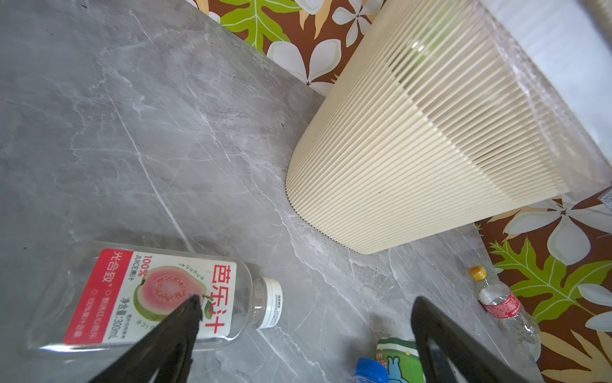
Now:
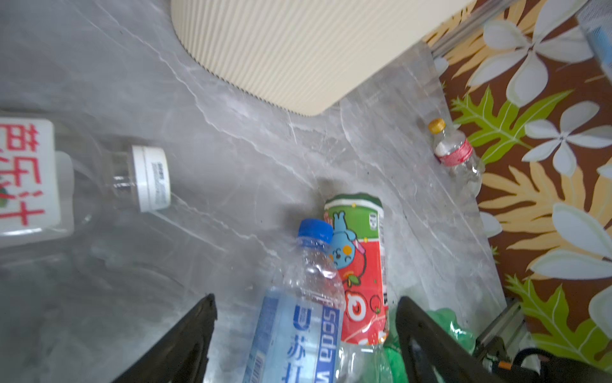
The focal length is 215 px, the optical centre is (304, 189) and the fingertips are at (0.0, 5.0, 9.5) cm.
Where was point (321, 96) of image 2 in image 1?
[378, 245]
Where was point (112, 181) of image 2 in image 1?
[253, 305]
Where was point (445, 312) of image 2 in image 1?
out of view
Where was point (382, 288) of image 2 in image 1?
out of view
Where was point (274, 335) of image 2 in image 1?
out of view
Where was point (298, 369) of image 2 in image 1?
out of view
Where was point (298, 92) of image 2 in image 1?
[361, 240]
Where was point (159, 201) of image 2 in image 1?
[271, 323]
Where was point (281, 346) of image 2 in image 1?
out of view
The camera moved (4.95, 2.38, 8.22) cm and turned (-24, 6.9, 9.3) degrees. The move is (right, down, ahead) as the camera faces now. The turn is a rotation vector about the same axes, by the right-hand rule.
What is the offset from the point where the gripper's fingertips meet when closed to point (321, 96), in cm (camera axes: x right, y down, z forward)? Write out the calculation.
Match in image 1: (378, 245)
Lens distortion: small, but non-square pixels can throw off triangulation
Depth ≈ 24.0 cm
Right of the camera ≈ 1.8 cm
Down from the camera ≈ -9.7 cm
From the fingertips = (right, down, depth) − fingertips = (1.8, -9.7, 24.0) − (0.0, 5.0, 9.5) = (1.8, -14.7, 14.5) cm
Would the fingertips close on that exact spot? no
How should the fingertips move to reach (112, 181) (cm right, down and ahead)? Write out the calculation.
Match in image 1: (253, 305)
Lens distortion: small
Without the rotation = (253, 305) rotated by (24, -6.9, -9.3) degrees = (244, 215)
Shift in x = 244 − 112 = 132 px
Pixels from centre = 244 − 304 = -60 px
Depth = (focal length × move right − pixels from centre × move ahead) / shift = (215 × 4.95 − (-60) × 8.22) / 132 = (1064.25 − (-493.2)) / 132 = 1557.45 / 132 = 11.8 cm
Right of the camera = (x − centre x) × depth / focal length = (112 − 304) × 11.8 / 215 = -10.5 cm
Down from the camera = (y − centre y) × depth / focal length = (181 − 189) × 11.8 / 215 = -0.4 cm
From the fingertips = (right, down, depth) − fingertips = (-10.5, -0.4, 11.8) − (0.0, 5.0, 9.5) = (-10.5, -5.4, 2.3) cm
Would the fingertips close on that exact spot? no
